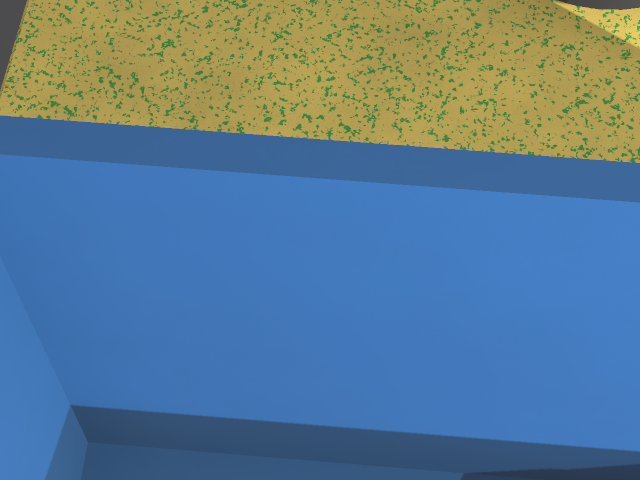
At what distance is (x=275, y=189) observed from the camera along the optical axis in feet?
1.00

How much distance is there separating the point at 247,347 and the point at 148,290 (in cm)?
4.7

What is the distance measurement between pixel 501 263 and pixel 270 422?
0.15m

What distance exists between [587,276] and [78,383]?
0.20m

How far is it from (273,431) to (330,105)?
0.598ft

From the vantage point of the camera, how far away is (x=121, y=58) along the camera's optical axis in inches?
23.18

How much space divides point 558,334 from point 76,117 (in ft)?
0.96

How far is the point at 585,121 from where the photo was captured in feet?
1.88

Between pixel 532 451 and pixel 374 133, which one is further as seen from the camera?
pixel 374 133

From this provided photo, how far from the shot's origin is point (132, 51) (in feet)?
1.94

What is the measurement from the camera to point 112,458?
0.49 meters

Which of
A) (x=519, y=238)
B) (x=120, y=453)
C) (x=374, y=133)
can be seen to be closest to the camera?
(x=519, y=238)

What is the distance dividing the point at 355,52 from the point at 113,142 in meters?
0.31

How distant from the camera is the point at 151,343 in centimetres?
39.6

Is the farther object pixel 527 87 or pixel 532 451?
pixel 527 87

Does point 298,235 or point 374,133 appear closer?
point 298,235

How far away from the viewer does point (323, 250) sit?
1.082 feet

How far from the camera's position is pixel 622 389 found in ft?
1.30

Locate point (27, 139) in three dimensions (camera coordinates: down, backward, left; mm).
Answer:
(-25, -302, 74)

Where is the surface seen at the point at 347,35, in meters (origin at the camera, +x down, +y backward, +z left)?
(-0.102, -0.597, -0.014)

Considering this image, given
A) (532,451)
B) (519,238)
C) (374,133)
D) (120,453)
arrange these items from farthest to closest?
(374,133) > (120,453) > (532,451) > (519,238)

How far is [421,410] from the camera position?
429 mm

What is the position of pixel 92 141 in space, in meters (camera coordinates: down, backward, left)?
(-0.025, -0.302, 0.057)
